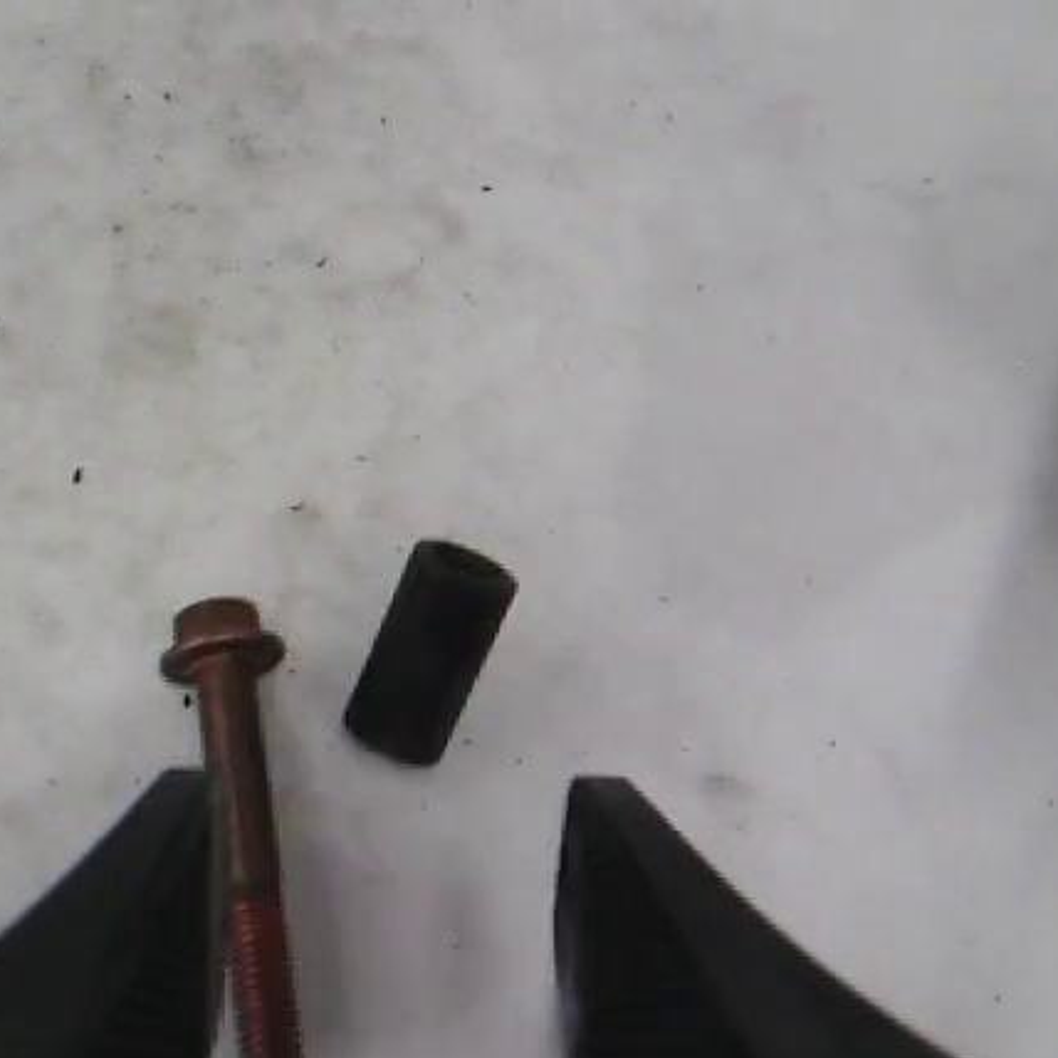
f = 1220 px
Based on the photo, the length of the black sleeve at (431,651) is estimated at 3.8 cm.
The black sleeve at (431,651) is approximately 1.8 cm in width.
